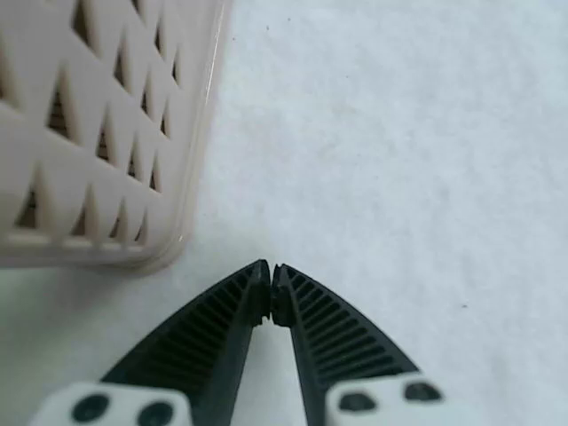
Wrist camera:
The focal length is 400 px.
distance from camera to the point at (224, 222)?
Options: 13.9 cm | 6.7 cm
13.9 cm
Measure how far the point at (329, 325) and the point at (487, 396) are from each other.
Options: 3.7 cm | 1.9 cm | 0.9 cm | 7.6 cm
7.6 cm
Tell me the distance from the viewpoint to the point at (487, 396).
Options: 13.4 cm | 6.8 cm
13.4 cm
Work out how far the point at (329, 325) is from the camera's viewpoint.
Options: 39.2 cm | 19.5 cm | 9.7 cm
9.7 cm
From where this photo was taken, how far away is the point at (429, 289)?
Options: 60.7 cm | 127.6 cm | 13.7 cm | 28.9 cm
13.7 cm
How far away from the viewer does the point at (312, 188) sit?
Options: 30.0 cm | 14.0 cm
14.0 cm
